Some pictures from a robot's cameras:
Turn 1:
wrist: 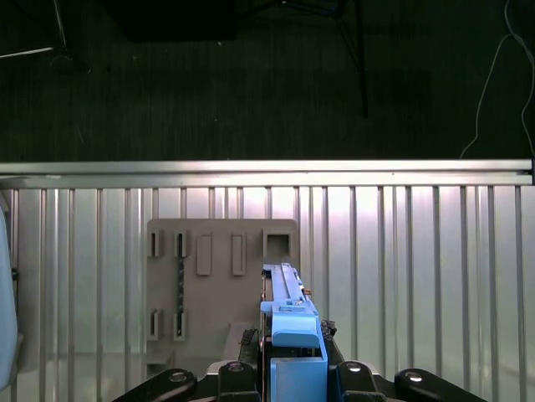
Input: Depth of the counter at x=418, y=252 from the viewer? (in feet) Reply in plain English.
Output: The counter at x=418, y=252 appears at a camera distance of 1.5 feet.
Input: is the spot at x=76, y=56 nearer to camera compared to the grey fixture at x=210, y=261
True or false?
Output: false
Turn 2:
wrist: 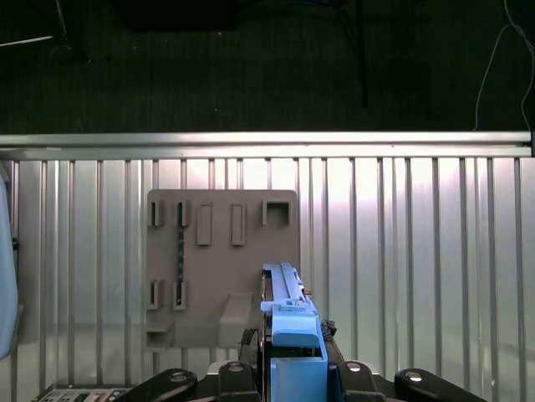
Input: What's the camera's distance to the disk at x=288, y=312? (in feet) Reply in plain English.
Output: Along the camera's viewing axis, the disk at x=288, y=312 is 0.5 feet out.
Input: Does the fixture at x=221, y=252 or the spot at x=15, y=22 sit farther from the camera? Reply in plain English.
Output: Comparing the fixture at x=221, y=252 with the spot at x=15, y=22, the object at greater depth is the spot at x=15, y=22.
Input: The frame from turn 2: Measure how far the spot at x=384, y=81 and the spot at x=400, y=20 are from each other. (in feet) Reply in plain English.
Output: Straight-line distance, the spot at x=384, y=81 to the spot at x=400, y=20: 0.8 feet.
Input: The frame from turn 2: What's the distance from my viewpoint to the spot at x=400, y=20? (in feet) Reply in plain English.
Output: From where the picture was taken, the spot at x=400, y=20 is about 4.2 feet away.
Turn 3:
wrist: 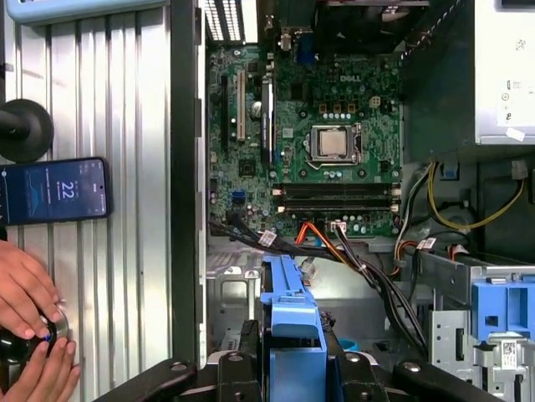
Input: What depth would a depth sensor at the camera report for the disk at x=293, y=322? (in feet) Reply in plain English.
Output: From the lens, the disk at x=293, y=322 is about 0.4 feet away.
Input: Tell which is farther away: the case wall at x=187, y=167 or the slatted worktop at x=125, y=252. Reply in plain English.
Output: Of the case wall at x=187, y=167 and the slatted worktop at x=125, y=252, the more remote from the camera is the slatted worktop.
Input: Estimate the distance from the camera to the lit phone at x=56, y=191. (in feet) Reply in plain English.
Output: From the look of it, the lit phone at x=56, y=191 is 1.4 feet from the camera.
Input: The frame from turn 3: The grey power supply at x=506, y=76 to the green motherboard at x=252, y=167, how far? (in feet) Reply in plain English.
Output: The green motherboard at x=252, y=167 lies at a distance from the grey power supply at x=506, y=76 of about 0.9 feet.
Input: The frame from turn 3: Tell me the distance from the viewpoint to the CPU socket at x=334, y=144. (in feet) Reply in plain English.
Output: The camera is separated from the CPU socket at x=334, y=144 by 1.4 feet.
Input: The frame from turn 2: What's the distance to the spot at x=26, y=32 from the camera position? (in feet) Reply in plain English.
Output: Along the camera's viewing axis, the spot at x=26, y=32 is 4.1 feet out.
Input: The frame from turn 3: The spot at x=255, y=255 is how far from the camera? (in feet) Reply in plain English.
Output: Seen from the camera, the spot at x=255, y=255 lies at a depth of 1.3 feet.
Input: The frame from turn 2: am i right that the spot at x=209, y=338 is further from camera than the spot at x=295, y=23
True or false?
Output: false
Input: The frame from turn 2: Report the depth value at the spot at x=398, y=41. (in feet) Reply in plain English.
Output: Seen from the camera, the spot at x=398, y=41 lies at a depth of 4.2 feet.
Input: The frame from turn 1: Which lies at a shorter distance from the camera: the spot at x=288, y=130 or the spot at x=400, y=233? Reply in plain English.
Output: Comparing the spot at x=288, y=130 and the spot at x=400, y=233, the smaller distance from the camera belongs to the spot at x=400, y=233.
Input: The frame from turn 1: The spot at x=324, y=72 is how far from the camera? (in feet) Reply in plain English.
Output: Along the camera's viewing axis, the spot at x=324, y=72 is 4.2 feet out.
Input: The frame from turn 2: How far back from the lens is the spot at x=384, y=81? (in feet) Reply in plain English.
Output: From the look of it, the spot at x=384, y=81 is 4.2 feet from the camera.
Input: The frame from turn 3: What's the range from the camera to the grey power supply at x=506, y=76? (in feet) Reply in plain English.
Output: The range from the camera to the grey power supply at x=506, y=76 is 0.9 feet.
